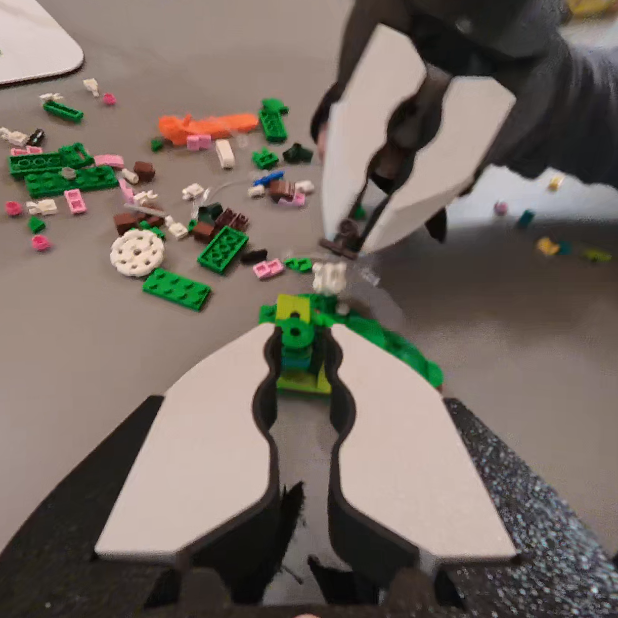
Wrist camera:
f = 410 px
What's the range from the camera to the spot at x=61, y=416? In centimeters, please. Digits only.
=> 17.0
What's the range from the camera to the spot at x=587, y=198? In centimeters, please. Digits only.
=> 36.3
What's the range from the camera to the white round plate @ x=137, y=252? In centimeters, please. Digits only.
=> 22.8
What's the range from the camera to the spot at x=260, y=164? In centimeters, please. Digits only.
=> 29.6
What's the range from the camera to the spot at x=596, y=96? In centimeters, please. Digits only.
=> 25.4
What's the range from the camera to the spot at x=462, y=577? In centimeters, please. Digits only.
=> 5.6
